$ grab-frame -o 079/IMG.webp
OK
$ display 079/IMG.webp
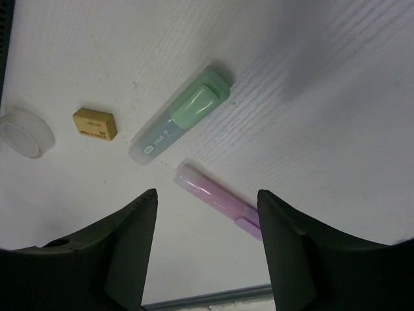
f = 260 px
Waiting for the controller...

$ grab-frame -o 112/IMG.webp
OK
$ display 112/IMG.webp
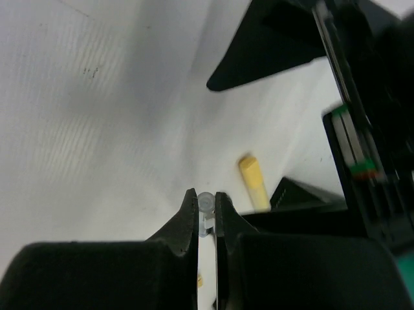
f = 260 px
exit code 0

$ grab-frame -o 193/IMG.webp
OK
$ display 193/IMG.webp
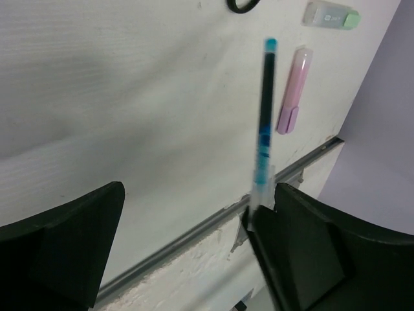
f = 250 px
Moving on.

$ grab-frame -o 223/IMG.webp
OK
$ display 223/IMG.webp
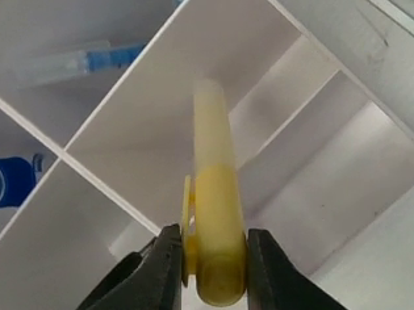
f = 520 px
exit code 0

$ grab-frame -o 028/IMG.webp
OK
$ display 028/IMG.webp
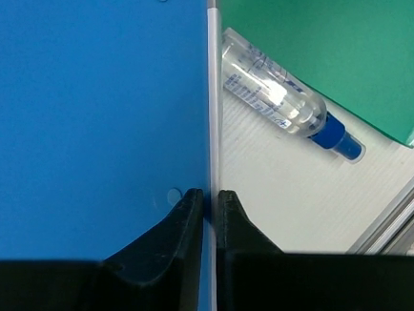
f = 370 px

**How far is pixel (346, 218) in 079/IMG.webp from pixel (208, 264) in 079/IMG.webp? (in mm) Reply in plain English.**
The 3D distance between pixel (346, 218) in 079/IMG.webp and pixel (208, 264) in 079/IMG.webp comes to 214 mm.

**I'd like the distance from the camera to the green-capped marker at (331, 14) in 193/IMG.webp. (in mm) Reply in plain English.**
The depth of the green-capped marker at (331, 14) in 193/IMG.webp is 282 mm.

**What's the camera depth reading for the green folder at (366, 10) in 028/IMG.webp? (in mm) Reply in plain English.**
The green folder at (366, 10) in 028/IMG.webp is at a depth of 252 mm.

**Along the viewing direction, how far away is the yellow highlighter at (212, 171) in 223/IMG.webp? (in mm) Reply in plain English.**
The scene depth at the yellow highlighter at (212, 171) in 223/IMG.webp is 160 mm.

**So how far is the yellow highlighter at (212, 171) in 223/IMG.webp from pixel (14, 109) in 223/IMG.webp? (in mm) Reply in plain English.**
The estimated distance from pixel (14, 109) in 223/IMG.webp to the yellow highlighter at (212, 171) in 223/IMG.webp is 86 mm.

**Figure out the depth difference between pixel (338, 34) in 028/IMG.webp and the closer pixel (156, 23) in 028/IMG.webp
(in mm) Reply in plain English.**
Relative to the camera, pixel (338, 34) in 028/IMG.webp is deeper than pixel (156, 23) in 028/IMG.webp by 106 mm.

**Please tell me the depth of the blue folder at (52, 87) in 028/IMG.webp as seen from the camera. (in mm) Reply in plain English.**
The range from the camera to the blue folder at (52, 87) in 028/IMG.webp is 167 mm.

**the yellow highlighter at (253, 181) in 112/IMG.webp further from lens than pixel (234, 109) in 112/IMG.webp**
Yes.

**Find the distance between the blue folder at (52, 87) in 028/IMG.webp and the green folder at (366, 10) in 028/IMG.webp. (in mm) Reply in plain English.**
As the crow flies, the blue folder at (52, 87) in 028/IMG.webp to the green folder at (366, 10) in 028/IMG.webp is 210 mm.

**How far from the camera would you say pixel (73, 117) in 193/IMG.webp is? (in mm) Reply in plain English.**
Measured from the camera, pixel (73, 117) in 193/IMG.webp is 163 mm away.

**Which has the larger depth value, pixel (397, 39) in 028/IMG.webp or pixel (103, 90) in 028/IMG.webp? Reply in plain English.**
Comparing how far pixel (397, 39) in 028/IMG.webp and pixel (103, 90) in 028/IMG.webp are from the camera, the farther is pixel (397, 39) in 028/IMG.webp.

